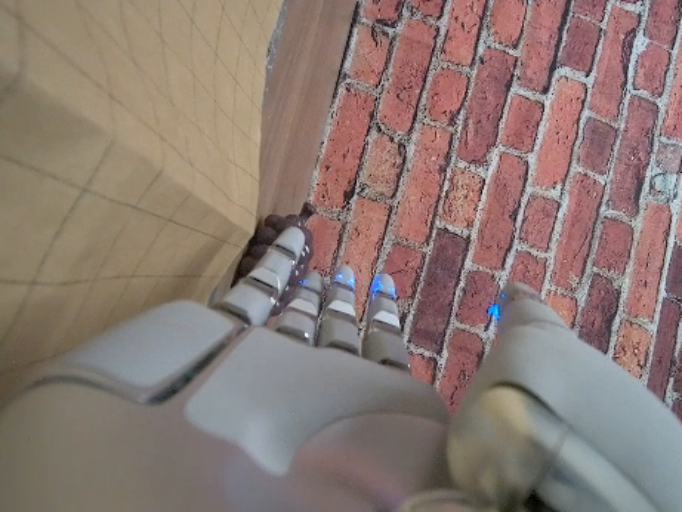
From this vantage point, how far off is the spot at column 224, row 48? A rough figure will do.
20 cm
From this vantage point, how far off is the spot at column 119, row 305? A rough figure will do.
14 cm
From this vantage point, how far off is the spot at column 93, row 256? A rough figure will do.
11 cm
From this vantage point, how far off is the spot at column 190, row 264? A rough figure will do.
19 cm
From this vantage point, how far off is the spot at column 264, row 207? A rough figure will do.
35 cm
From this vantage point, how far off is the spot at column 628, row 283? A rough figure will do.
51 cm
